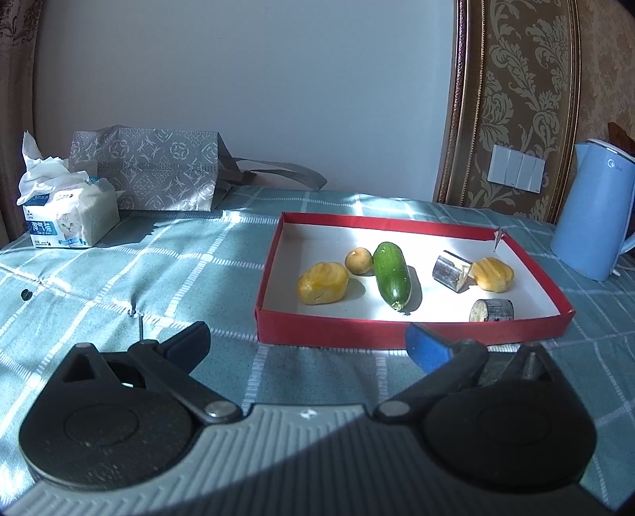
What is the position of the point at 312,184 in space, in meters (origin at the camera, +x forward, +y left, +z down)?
(0.530, -0.008, -0.123)

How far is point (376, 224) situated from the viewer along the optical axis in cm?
36.7

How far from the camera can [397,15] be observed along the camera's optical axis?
0.493 meters

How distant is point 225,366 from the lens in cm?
19.3

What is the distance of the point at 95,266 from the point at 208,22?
2.041 feet

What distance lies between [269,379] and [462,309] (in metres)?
0.199

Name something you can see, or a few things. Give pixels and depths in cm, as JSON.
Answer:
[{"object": "counter", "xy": [119, 278], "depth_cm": 26.7}, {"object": "red tray", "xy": [377, 335], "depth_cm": 20.7}, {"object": "cucumber", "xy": [392, 275], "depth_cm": 25.9}]

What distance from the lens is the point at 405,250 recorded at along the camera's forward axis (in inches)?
13.57

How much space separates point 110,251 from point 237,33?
1.856 feet

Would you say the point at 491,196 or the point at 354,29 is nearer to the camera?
the point at 354,29

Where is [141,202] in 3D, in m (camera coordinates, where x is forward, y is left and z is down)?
(0.391, 0.250, -0.074)

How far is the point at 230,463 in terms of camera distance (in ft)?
0.136

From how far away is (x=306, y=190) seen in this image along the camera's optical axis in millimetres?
547

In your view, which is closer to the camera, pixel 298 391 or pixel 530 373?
pixel 530 373

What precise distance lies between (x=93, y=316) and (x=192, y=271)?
115 millimetres

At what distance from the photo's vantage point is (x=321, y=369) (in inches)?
7.84

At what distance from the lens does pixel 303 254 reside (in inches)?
13.02

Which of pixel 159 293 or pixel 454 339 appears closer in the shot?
pixel 454 339
